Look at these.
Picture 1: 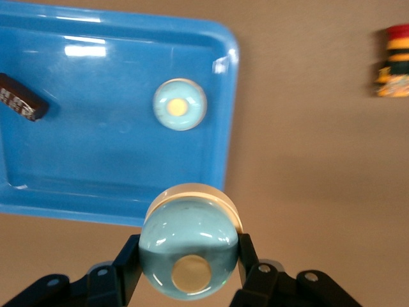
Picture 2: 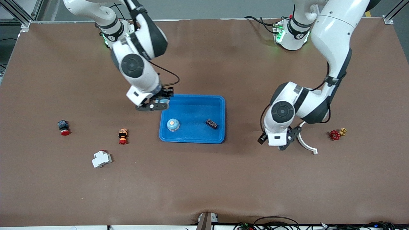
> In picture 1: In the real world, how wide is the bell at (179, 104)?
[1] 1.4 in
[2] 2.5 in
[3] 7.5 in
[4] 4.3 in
[2] 2.5 in
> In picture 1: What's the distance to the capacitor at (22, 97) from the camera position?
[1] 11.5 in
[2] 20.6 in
[1] 11.5 in
